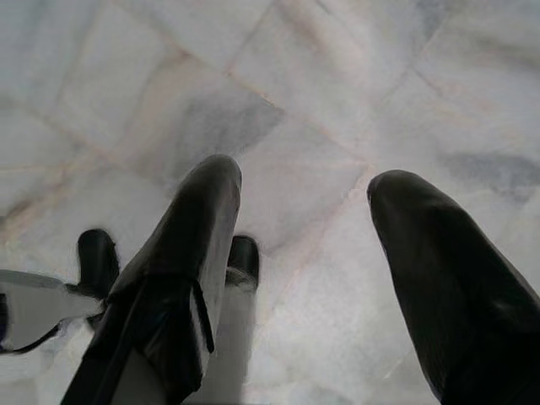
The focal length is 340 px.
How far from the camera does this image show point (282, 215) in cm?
64.3

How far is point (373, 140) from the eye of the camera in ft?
2.105

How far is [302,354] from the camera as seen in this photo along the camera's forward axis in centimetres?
64.2

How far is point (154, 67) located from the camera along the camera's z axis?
643 millimetres

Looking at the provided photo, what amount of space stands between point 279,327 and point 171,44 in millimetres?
573

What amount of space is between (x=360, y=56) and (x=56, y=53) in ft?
1.898

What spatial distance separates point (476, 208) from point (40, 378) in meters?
0.908

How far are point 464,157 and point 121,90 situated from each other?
66.4cm

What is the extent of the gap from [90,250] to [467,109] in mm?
744

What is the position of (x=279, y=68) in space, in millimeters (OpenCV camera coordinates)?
(15, -242, 640)

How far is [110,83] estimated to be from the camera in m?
0.645

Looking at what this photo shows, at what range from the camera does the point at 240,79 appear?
0.641 m

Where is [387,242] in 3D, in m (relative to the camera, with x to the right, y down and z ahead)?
(0.030, 0.012, 0.089)

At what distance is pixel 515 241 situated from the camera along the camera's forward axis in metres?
0.646

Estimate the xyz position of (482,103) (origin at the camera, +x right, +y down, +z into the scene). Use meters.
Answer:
(0.396, -0.177, 0.640)

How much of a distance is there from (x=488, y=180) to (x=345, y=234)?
0.291 meters

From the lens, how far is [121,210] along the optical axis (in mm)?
650

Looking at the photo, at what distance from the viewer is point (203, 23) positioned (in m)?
0.640
